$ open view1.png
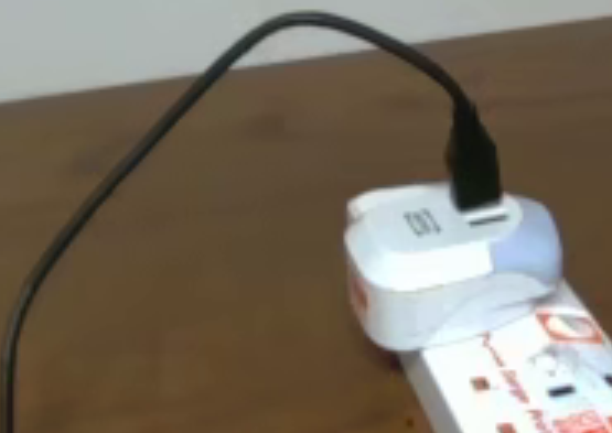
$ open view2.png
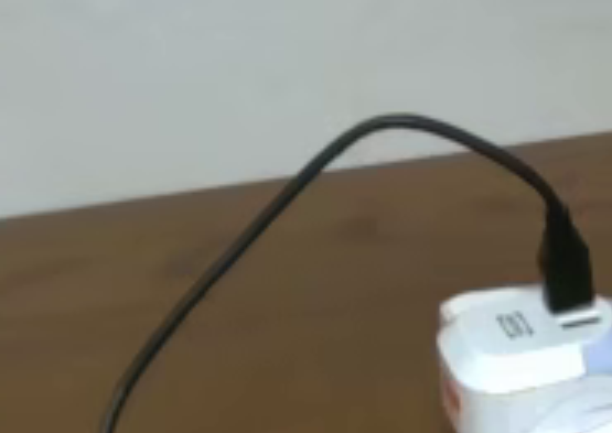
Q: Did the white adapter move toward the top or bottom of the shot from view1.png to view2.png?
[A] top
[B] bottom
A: B
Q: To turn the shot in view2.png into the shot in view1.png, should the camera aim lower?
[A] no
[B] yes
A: B
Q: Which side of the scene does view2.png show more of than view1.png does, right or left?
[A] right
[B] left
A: B
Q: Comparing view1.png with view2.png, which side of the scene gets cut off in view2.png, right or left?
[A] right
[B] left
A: A
